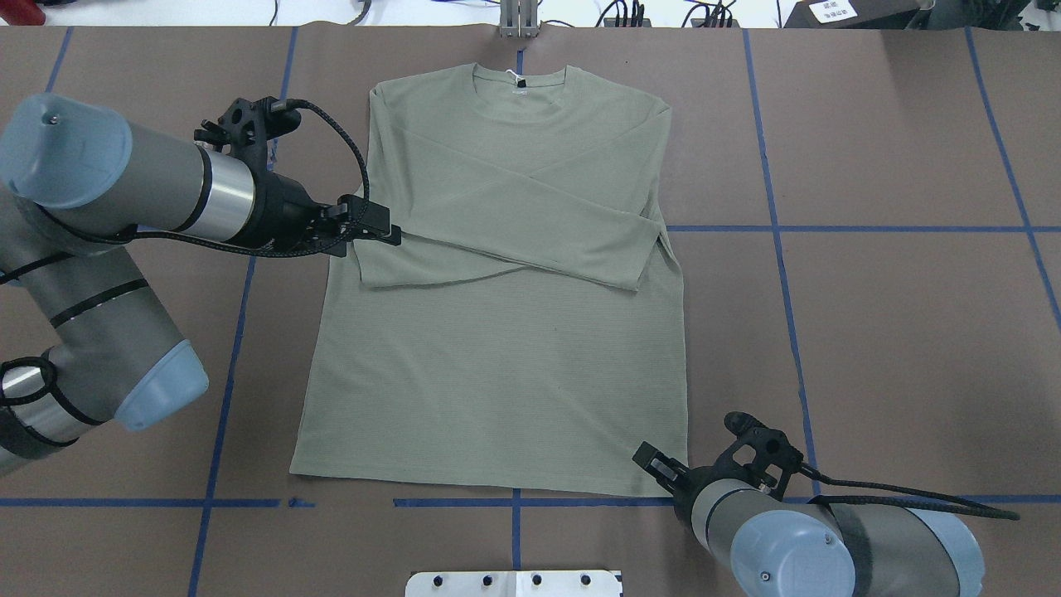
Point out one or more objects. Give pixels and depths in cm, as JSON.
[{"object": "aluminium frame post", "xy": [518, 18], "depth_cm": 98.9}, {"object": "red cylindrical bottle", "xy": [15, 12], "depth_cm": 111.9}]
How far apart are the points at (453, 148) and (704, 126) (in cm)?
42.0
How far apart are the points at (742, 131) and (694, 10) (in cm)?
37.7
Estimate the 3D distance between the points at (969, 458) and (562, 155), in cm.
72.3
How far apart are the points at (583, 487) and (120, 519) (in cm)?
59.4
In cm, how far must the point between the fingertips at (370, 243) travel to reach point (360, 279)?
21.2
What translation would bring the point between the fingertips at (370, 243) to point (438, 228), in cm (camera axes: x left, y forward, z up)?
-4.0, 22.6, 4.4
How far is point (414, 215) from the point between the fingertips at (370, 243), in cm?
23.9
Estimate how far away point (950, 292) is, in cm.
86.4
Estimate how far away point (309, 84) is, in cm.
98.5
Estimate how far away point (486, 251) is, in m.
0.880
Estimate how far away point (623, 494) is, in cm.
75.9
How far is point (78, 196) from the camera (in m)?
0.395
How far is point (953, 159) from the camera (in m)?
0.949
